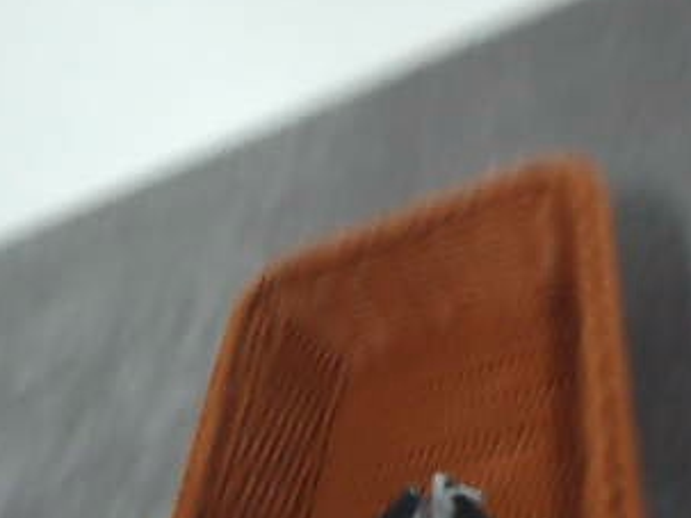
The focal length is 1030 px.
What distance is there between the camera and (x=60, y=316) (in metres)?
0.747

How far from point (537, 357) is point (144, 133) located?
47.3cm

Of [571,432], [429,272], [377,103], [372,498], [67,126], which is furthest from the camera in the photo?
[67,126]

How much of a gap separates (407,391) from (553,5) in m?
0.351

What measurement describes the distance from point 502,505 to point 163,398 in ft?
0.861

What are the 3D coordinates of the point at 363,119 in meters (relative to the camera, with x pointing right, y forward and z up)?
(0.013, 0.732, 0.098)

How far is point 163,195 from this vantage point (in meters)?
0.807

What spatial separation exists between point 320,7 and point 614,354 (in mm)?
456

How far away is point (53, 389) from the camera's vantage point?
2.216 feet

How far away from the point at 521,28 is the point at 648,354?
0.345 m

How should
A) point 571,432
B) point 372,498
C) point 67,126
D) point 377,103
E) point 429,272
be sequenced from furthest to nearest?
point 67,126 → point 377,103 → point 429,272 → point 372,498 → point 571,432

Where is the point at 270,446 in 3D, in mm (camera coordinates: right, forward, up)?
(-33, 459, -83)

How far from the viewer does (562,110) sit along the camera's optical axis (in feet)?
1.986

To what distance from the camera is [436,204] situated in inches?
18.61

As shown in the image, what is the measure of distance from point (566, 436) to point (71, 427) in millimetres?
337

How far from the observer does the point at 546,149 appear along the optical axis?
0.585m

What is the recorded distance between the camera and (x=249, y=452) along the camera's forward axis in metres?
0.449

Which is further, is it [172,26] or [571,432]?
[172,26]

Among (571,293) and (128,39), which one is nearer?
(571,293)

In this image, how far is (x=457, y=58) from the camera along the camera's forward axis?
729 millimetres

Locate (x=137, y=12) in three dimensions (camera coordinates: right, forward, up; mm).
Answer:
(-146, 760, 174)

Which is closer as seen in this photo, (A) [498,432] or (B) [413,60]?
(A) [498,432]

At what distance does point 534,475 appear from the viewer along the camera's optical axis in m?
0.405
